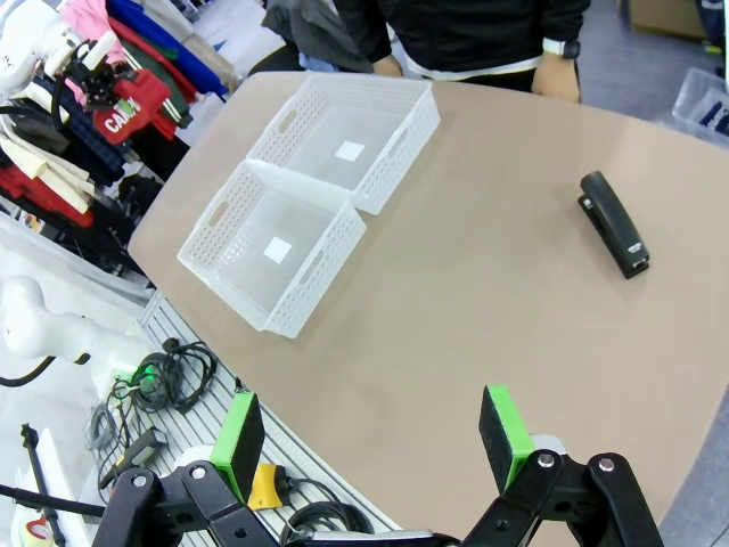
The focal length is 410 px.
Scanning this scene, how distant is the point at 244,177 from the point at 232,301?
10.26 inches

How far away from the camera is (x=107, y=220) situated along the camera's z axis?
260.4cm

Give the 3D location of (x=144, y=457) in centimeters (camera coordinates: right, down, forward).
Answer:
(-49.7, 39.7, 78.1)

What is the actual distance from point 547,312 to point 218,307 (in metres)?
0.526

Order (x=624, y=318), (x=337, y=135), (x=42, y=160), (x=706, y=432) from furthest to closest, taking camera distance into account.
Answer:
1. (x=42, y=160)
2. (x=337, y=135)
3. (x=624, y=318)
4. (x=706, y=432)

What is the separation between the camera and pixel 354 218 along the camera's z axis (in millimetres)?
562

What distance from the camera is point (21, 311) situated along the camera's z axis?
65.3 cm

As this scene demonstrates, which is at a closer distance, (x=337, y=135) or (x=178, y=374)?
(x=337, y=135)

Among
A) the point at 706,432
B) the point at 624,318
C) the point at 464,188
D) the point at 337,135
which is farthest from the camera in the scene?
the point at 337,135

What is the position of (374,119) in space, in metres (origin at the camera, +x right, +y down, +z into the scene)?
(0.016, -0.285, 0.690)

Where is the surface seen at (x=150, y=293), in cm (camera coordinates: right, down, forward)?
(-138.3, 7.9, 243.3)

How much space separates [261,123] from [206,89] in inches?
49.11

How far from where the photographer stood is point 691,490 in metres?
0.791

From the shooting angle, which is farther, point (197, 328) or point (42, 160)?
point (42, 160)

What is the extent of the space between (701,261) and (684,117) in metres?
1.361

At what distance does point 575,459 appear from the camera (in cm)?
34.8

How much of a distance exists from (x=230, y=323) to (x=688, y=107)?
5.888 ft

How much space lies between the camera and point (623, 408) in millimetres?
346

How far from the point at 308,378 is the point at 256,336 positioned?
12.5 cm

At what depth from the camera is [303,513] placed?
0.583m

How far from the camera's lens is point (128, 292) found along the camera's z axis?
7.301ft

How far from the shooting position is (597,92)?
153.8 cm

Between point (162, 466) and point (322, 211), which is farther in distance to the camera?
point (162, 466)
